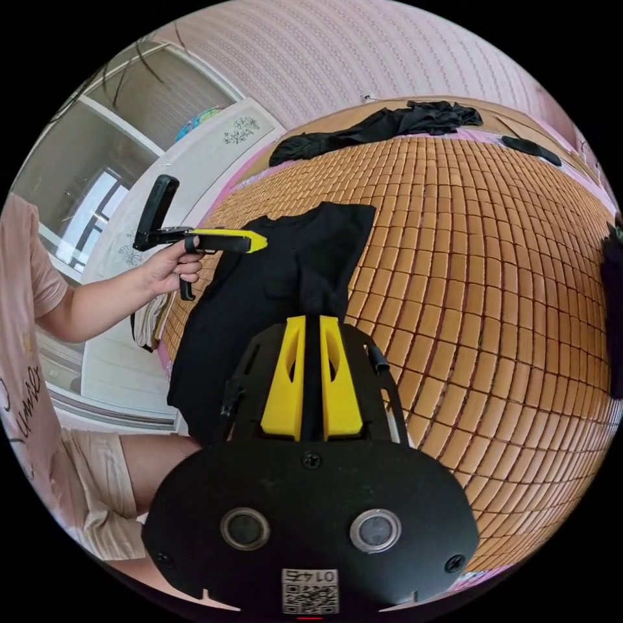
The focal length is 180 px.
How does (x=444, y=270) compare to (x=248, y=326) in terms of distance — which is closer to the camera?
(x=444, y=270)

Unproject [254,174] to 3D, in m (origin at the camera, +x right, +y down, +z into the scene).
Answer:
(-0.315, -0.774, 0.766)

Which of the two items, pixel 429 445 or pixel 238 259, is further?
pixel 238 259

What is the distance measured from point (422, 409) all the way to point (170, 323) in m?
0.751

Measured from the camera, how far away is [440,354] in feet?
0.496

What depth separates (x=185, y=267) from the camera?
0.228 metres

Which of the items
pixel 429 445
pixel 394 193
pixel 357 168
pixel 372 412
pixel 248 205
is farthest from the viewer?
pixel 248 205

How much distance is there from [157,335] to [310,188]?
2.417 ft

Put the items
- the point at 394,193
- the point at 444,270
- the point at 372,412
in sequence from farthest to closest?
1. the point at 394,193
2. the point at 444,270
3. the point at 372,412

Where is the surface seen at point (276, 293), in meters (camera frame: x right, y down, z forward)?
(-0.060, -0.041, 0.291)

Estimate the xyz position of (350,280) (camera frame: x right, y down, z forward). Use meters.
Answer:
(0.049, -0.051, 0.238)

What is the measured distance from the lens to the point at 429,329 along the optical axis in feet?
0.546

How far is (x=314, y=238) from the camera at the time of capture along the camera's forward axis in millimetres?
299

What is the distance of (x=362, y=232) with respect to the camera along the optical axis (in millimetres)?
251

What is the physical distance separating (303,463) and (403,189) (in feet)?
1.206

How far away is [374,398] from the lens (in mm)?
67

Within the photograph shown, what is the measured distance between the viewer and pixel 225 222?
62.1 cm

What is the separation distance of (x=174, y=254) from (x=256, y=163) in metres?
1.131

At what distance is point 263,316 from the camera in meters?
0.284

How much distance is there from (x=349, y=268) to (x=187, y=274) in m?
0.243

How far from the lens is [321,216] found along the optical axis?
0.308 meters

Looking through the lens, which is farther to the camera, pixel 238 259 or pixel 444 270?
pixel 238 259

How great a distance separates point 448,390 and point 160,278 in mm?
390
